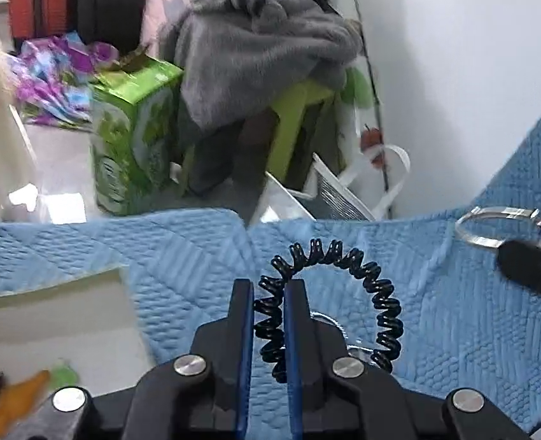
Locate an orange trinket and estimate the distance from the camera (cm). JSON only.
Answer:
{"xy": [13, 404], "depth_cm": 24.8}

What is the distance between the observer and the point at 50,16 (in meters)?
1.14

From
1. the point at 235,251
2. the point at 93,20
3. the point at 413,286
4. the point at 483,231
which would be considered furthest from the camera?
the point at 93,20

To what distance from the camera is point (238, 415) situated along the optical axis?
71 millimetres

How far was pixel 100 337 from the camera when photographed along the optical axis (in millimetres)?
324

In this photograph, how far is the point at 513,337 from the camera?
0.45 m

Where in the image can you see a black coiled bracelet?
[373,287]

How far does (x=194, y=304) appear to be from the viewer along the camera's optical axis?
0.38 metres

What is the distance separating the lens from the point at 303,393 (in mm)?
73

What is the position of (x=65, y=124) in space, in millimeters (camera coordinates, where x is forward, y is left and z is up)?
(1047, 621, 280)

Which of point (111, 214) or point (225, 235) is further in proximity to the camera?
point (111, 214)

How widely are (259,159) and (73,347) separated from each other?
89.3cm

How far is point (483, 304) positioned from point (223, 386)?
506mm

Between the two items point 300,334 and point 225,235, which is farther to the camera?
point 225,235

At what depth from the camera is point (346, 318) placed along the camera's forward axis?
0.41 m

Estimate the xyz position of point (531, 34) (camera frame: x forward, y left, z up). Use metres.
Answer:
(0.473, -0.423, 0.288)

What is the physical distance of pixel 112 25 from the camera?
118.3 centimetres

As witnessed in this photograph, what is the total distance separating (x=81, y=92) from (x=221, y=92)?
2.248 ft

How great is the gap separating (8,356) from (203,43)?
61.2 cm
